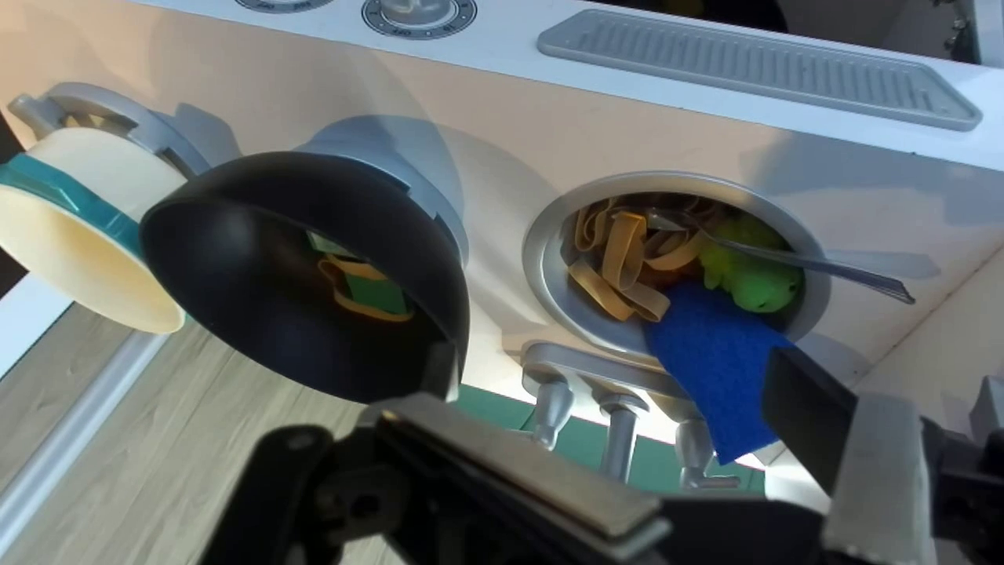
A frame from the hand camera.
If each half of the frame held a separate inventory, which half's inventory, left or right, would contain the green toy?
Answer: Right
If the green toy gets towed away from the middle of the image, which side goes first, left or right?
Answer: Right
